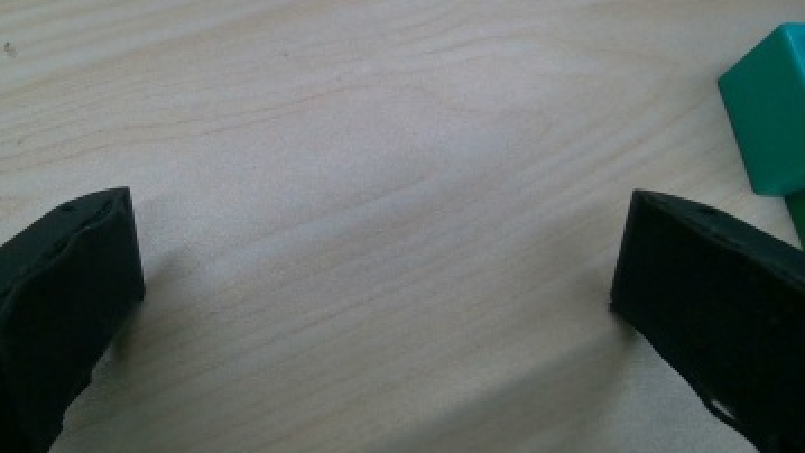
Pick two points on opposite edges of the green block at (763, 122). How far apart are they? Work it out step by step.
True size ≈ 3.3 cm
Endpoints: (763, 41), (763, 193)
Size in the image = 193 - 41 = 152 px
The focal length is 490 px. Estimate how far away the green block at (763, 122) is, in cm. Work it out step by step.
Depth = focal length · true size / size in the image = 490 · 3.3 / 152 = 10.6 cm
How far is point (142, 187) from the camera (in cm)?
10.7
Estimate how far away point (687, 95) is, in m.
0.117
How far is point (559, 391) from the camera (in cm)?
8.8
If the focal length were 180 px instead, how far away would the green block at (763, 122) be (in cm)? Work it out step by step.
Depth = focal length · true size / size in the image = 180 · 3.3 / 152 = 3.9 cm
